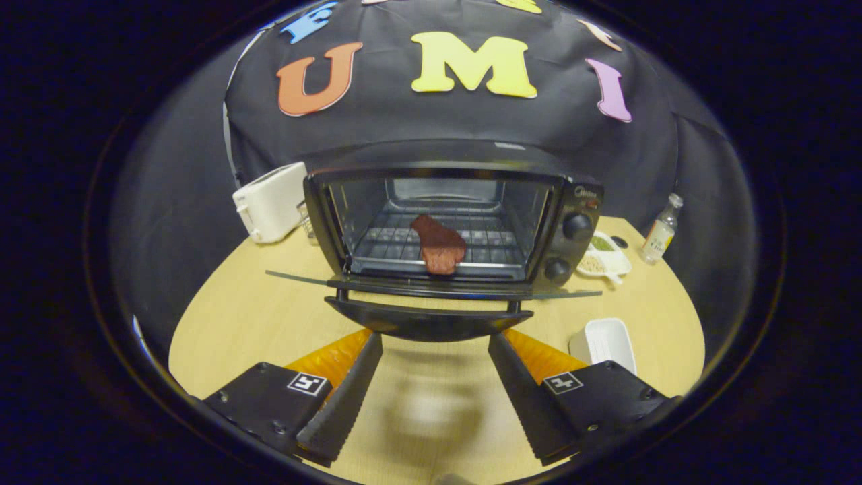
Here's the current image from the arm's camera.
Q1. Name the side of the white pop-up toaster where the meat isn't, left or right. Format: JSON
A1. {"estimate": "left"}

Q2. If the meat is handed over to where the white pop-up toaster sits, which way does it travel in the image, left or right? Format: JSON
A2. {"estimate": "left"}

